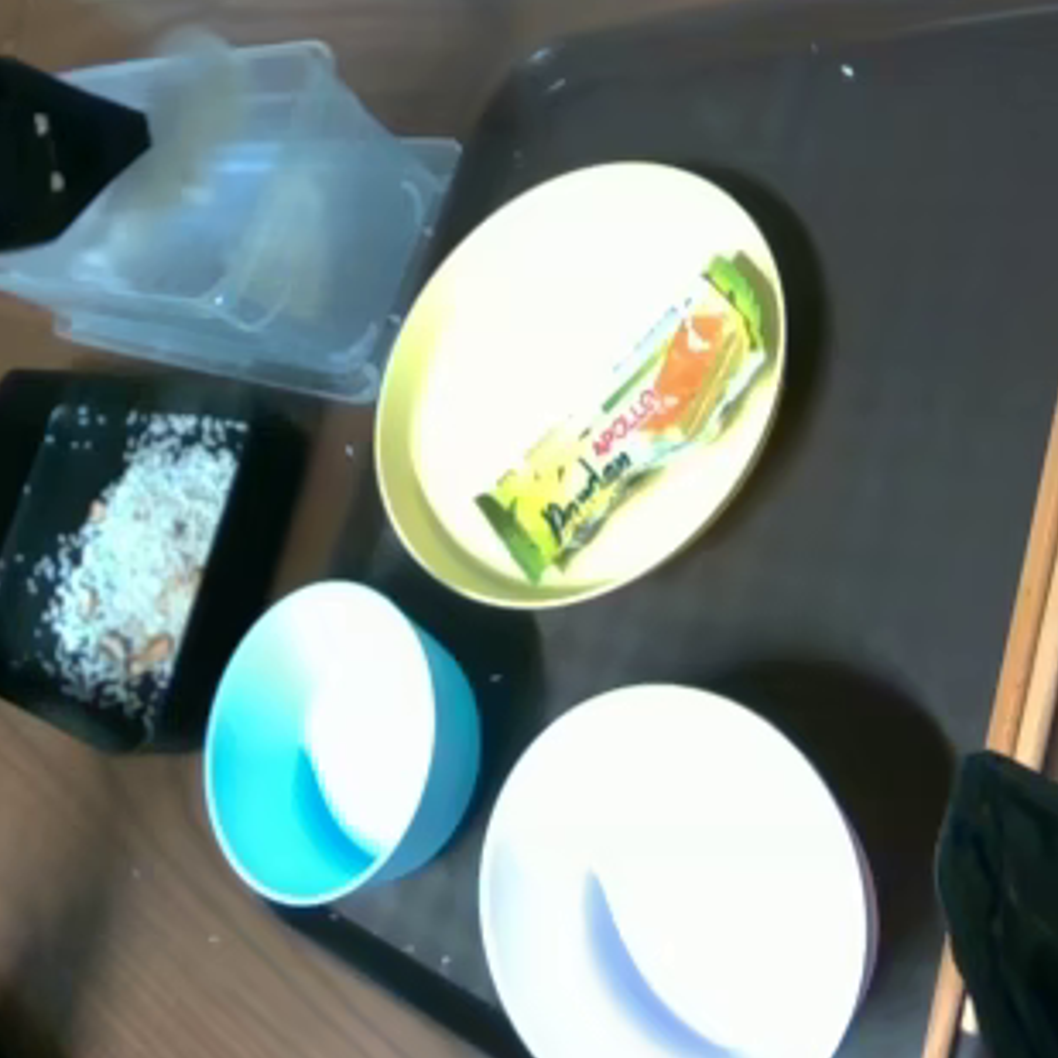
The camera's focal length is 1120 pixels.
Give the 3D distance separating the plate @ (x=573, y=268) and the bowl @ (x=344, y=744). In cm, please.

22.0 cm

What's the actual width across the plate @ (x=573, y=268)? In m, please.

0.182 m

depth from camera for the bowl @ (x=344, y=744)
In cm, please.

46.2 cm

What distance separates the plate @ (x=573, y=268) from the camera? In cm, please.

46.6 cm

